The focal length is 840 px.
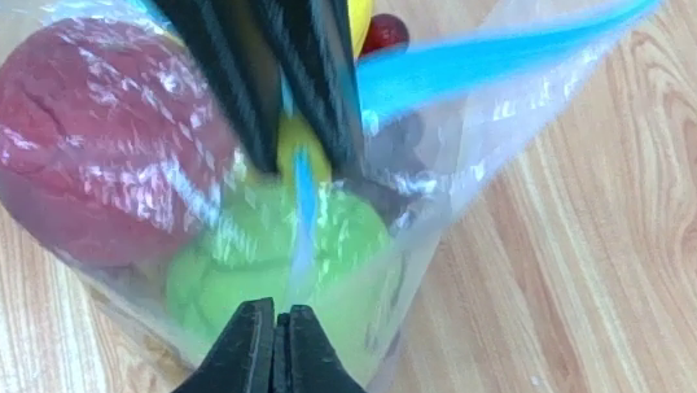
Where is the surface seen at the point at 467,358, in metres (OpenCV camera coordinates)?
(0.052, 0.072, 0.375)

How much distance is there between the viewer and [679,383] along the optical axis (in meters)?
0.386

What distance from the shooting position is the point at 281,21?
0.120m

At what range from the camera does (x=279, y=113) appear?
139 millimetres

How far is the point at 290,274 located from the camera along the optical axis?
0.155 m

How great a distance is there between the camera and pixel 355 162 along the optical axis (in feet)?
0.501

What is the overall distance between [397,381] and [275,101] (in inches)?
9.89

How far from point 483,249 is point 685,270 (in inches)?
3.84

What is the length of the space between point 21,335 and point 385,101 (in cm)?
25.3

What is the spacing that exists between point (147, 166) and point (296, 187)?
0.119 ft

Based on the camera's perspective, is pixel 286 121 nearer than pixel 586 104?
Yes

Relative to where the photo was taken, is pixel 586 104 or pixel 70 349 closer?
pixel 70 349

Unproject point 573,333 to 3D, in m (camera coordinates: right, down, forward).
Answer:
(0.101, 0.063, 0.388)

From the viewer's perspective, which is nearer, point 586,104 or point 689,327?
point 689,327

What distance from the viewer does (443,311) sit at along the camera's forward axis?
383 millimetres

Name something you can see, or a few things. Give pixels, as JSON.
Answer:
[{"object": "zip-top bag", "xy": [17, 9]}]

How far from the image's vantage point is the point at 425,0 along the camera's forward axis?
0.456 meters

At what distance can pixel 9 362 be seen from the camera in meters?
0.343
